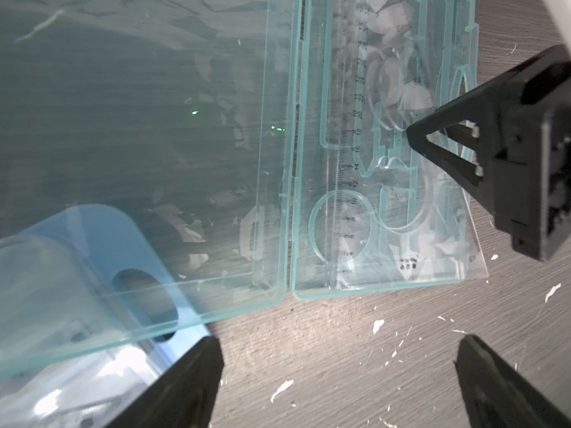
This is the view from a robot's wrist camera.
Depth-wise, the point at (379, 129) or the point at (273, 40): which comes first?
The point at (273, 40).
I need the actual distance from the point at (363, 238) to the point at (460, 336), not the on-screen one.
13.7 centimetres.
Using depth, how far is the point at (379, 129) from the point at (53, 110)?
17.9 centimetres.
What's the length of the vector from the point at (327, 101) to the point at (343, 167)?
4.3 centimetres.
Depth estimate for the point at (327, 101), please.
17.7 centimetres.
How far is the point at (460, 336) from me, looking through this camera?
22.6 centimetres.
Need depth of the point at (343, 167) from the camera.
18.3 centimetres.
